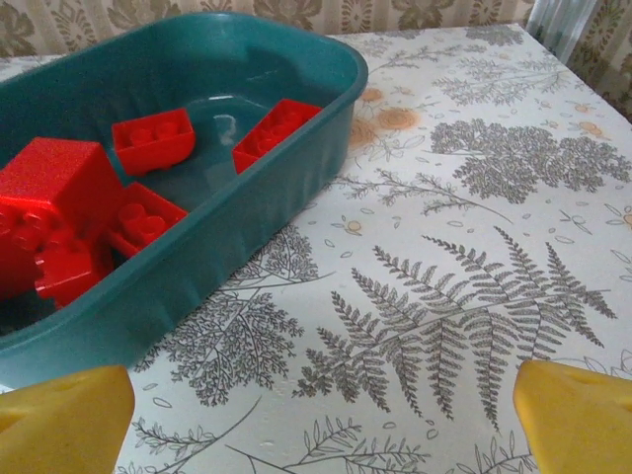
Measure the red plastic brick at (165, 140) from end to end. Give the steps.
Real size ≈ 4.8 cm
Endpoints: (116, 152), (194, 133)
Apparent size = √((194 - 116)² + (152 - 133)²) = 80 px
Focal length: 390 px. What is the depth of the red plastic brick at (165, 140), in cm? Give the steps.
Depth = focal length · real size / apparent size = 390 · 4.8 / 80 = 23.4 cm
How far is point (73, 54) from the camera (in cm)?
22.6
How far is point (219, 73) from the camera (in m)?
0.29
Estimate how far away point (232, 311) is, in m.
0.19
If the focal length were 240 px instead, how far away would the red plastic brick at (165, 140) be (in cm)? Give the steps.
Depth = focal length · real size / apparent size = 240 · 4.8 / 80 = 14.4 cm
